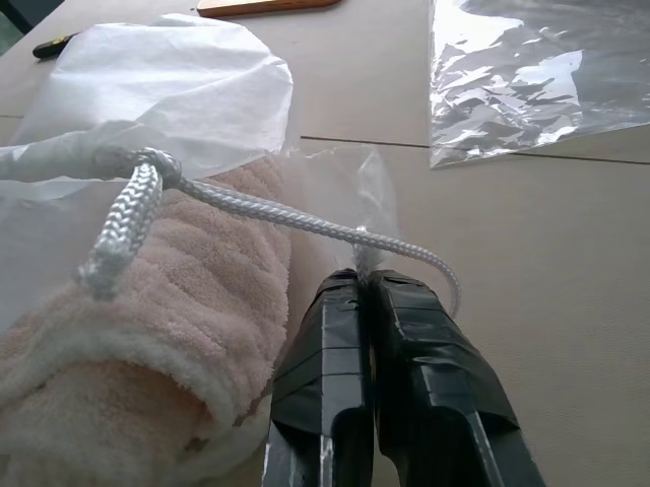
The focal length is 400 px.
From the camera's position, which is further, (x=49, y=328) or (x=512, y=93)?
(x=512, y=93)

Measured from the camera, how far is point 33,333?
0.298 feet

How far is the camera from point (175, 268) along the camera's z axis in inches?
3.78

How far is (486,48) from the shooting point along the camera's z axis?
9.08 inches

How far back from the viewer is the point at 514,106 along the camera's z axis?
198 millimetres

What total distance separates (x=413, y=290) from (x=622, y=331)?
93 mm

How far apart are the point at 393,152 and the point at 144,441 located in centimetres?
16.0

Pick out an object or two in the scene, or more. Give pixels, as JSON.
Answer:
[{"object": "braided white cord", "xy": [305, 218]}]

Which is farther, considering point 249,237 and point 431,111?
point 431,111

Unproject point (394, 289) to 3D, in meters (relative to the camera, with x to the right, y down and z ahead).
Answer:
(0.014, 0.009, 0.075)

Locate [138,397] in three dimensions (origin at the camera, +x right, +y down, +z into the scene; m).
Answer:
(-0.039, 0.033, 0.086)

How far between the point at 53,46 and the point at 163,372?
484 millimetres

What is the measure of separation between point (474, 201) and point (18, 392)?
0.163m

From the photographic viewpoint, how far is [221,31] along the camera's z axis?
182 millimetres

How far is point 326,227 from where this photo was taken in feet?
0.279

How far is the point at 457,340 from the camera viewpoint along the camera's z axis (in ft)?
0.212

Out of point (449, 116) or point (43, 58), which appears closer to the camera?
point (449, 116)

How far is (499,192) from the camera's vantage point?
16.9 cm
